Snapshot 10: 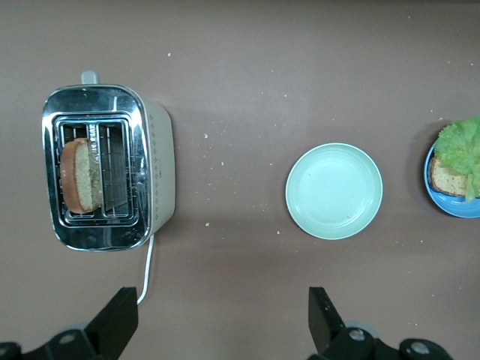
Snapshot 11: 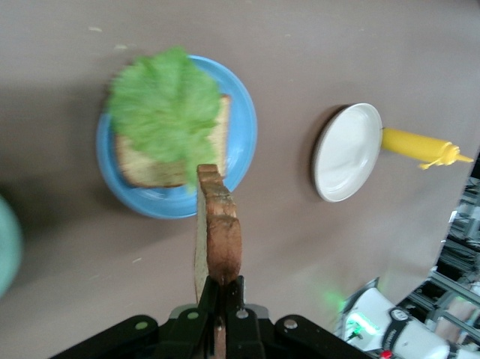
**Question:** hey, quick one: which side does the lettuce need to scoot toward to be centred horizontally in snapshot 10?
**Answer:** Left

